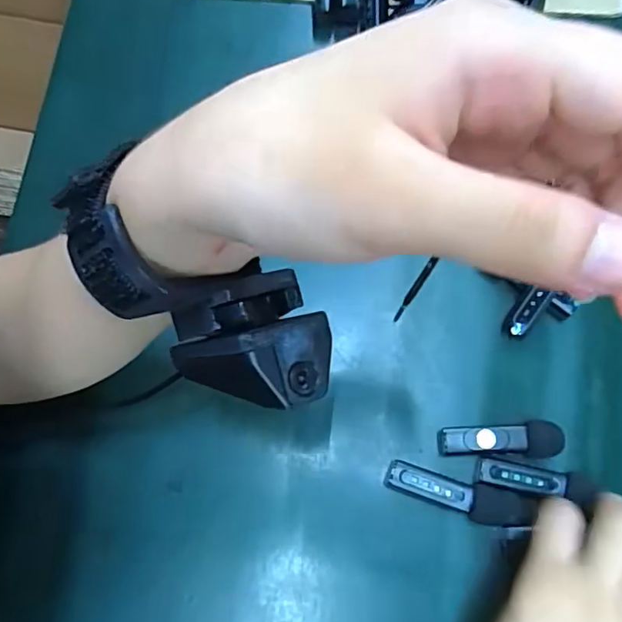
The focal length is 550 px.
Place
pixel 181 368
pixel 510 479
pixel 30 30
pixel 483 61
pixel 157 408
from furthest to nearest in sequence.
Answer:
1. pixel 30 30
2. pixel 157 408
3. pixel 510 479
4. pixel 181 368
5. pixel 483 61

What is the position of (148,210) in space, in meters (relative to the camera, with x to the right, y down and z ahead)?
(-0.041, -0.025, 0.141)

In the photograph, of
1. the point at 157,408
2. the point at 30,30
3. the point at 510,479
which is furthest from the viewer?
the point at 30,30

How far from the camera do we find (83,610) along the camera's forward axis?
284mm

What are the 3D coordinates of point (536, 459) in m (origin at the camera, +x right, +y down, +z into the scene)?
(0.124, 0.082, 0.296)

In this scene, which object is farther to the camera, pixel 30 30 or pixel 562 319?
pixel 30 30

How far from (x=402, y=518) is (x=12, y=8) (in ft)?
2.428

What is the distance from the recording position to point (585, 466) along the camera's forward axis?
307mm

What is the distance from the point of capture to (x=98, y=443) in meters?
0.312

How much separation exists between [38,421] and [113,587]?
0.341 feet

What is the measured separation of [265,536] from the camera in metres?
0.300

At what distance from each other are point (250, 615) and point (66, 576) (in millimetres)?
106

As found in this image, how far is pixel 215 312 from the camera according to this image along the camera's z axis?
175mm

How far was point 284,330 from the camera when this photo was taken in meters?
0.168

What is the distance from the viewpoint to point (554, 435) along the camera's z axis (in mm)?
293

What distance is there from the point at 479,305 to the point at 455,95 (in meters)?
0.221

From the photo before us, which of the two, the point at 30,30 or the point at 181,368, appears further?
the point at 30,30

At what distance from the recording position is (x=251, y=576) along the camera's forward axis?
0.291 m

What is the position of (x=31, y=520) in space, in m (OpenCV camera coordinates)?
(-0.160, 0.121, 0.301)

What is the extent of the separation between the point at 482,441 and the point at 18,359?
23.9 cm

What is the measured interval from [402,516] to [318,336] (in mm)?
168

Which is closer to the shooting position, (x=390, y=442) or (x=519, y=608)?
(x=519, y=608)

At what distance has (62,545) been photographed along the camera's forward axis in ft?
0.978
